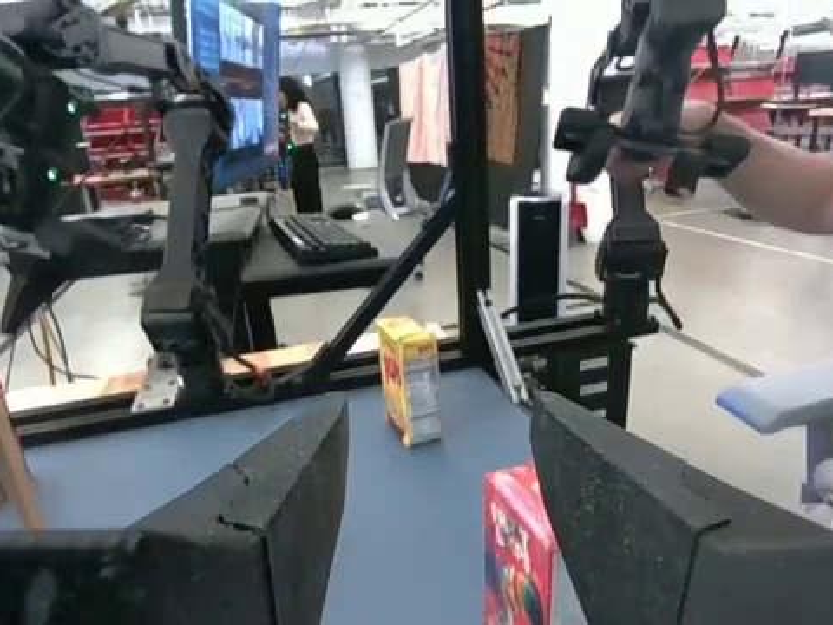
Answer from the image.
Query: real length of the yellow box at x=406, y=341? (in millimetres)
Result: 130
